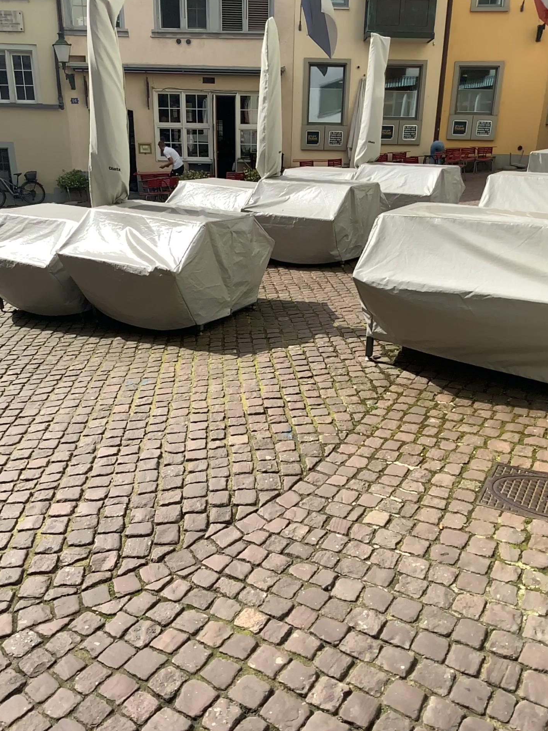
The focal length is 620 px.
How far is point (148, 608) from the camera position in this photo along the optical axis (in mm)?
2065

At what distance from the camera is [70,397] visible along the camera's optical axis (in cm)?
381

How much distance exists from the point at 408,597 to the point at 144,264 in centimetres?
331

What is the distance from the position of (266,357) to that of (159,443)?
1305mm

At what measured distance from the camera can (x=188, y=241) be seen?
4.69 m

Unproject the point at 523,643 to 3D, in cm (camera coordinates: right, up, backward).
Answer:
(73, -82, -182)

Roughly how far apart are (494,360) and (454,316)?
36cm

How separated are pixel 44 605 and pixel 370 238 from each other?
2.67 meters

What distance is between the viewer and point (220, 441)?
3.13 meters

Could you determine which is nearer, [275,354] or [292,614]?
[292,614]

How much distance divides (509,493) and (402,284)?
1.35m

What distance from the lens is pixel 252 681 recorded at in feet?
5.77

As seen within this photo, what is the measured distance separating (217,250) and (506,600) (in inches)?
138

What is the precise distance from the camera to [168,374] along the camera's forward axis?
4063 mm

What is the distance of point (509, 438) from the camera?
2995mm

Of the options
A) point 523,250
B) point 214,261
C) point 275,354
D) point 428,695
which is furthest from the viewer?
point 214,261

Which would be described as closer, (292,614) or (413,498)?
(292,614)

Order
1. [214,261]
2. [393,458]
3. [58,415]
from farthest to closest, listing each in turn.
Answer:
[214,261] > [58,415] > [393,458]

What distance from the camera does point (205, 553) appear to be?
7.63ft

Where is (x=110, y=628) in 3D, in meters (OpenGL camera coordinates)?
(-0.53, -0.85, -1.99)

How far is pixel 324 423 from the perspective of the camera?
3.26 m

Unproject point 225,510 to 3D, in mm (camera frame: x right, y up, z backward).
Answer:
(-200, -605, -2580)

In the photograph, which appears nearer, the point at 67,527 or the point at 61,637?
the point at 61,637
